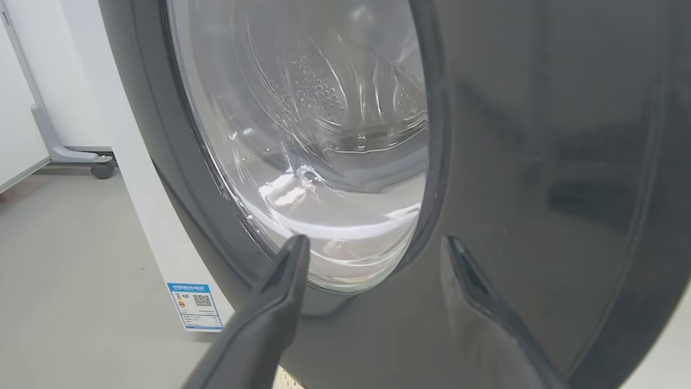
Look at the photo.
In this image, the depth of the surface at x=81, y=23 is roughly 36.9 centimeters.
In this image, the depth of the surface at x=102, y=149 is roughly 123.7 centimeters.
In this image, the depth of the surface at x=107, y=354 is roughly 64.8 centimeters.
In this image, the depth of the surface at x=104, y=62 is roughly 39.2 centimeters.
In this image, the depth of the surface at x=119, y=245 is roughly 90.8 centimeters.
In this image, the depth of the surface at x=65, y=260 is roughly 87.0 centimeters.
